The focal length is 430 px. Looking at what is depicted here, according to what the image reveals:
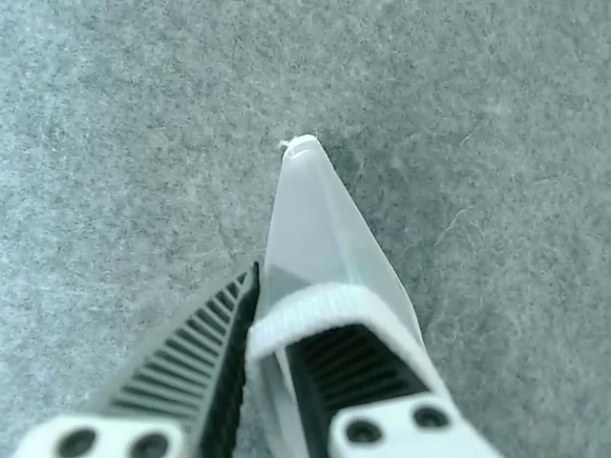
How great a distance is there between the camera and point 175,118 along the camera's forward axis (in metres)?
0.258

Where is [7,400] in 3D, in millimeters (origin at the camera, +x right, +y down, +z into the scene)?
(-172, 96, 247)

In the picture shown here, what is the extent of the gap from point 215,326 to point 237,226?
171mm

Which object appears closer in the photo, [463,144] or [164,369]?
[164,369]

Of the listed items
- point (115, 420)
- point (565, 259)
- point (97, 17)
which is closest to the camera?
point (115, 420)

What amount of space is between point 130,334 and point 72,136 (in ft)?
0.393

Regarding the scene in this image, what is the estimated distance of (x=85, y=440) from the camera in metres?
0.069

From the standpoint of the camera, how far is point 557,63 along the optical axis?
0.307m

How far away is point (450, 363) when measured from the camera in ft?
0.995

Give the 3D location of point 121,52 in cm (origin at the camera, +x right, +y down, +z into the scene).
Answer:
(-10.6, -10.4, 25.0)

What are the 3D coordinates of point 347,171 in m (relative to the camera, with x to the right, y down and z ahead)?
(0.027, -0.040, 0.279)

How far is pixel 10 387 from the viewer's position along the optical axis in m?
0.247

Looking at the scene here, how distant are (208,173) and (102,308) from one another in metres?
0.101

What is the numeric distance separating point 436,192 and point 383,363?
0.222 meters

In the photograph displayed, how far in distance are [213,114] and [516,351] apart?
26.7cm

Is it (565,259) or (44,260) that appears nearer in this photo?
(44,260)

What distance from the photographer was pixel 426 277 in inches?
11.68

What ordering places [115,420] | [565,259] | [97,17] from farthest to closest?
[565,259] → [97,17] → [115,420]

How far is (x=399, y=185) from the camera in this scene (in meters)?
0.288

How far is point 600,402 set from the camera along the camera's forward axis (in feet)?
1.096

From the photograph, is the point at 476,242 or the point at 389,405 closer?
the point at 389,405

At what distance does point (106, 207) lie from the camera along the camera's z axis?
0.253 m

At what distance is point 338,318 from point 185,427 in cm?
4.0
